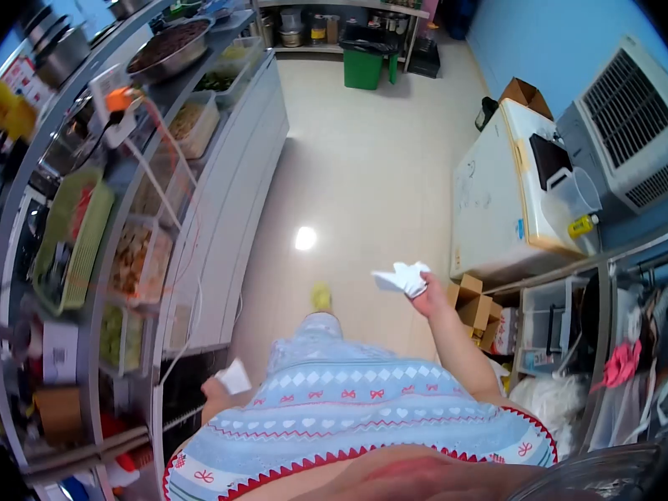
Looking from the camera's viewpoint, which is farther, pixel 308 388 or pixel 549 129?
pixel 549 129

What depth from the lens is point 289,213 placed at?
162.8 centimetres

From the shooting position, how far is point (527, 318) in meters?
0.792

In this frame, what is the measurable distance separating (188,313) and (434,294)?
817mm

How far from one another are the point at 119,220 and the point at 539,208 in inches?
52.90

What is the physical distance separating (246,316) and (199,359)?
384 millimetres

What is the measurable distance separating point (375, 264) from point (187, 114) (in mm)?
1365

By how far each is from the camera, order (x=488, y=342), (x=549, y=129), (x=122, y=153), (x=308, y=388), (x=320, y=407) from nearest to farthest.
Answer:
(x=320, y=407)
(x=308, y=388)
(x=122, y=153)
(x=549, y=129)
(x=488, y=342)

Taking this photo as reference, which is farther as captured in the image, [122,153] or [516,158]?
[516,158]

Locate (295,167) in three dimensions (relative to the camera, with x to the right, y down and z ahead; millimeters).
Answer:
(-273, -587, 1737)

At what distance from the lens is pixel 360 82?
1823mm

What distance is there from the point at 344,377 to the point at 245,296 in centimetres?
119.9

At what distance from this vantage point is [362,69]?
1649 mm

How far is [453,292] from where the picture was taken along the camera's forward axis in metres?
1.148

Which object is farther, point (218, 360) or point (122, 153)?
point (218, 360)

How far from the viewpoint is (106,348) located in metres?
0.533

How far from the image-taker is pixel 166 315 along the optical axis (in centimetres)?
69.0

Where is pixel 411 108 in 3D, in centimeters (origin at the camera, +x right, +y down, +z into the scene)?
(65.1, -118.7, 183.8)

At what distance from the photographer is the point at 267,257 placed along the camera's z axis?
4.986ft

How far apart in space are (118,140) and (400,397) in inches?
27.97

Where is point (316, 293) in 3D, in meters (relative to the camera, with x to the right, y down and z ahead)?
(-0.097, 0.236, 1.403)

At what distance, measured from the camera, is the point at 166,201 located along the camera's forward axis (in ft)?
2.133

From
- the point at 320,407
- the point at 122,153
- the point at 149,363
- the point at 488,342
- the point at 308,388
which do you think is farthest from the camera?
the point at 488,342
